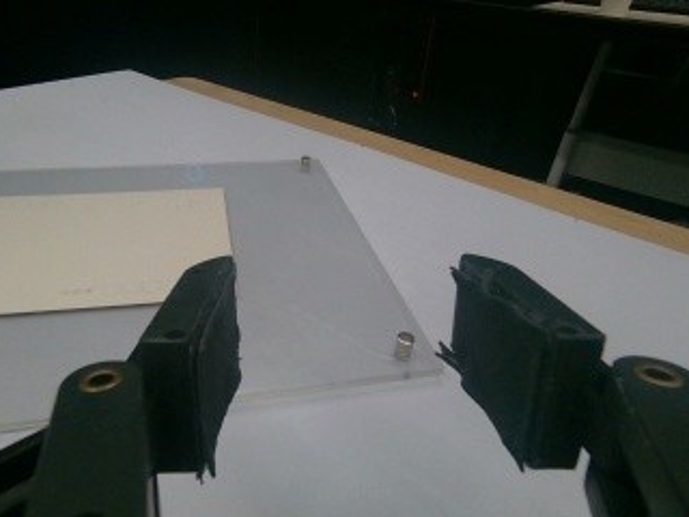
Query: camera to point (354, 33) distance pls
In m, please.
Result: about 1.473 metres
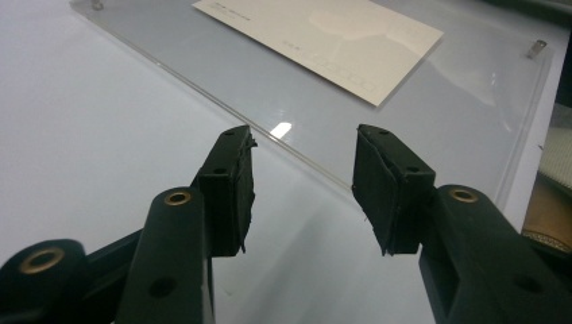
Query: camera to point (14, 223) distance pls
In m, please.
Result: about 0.128 metres
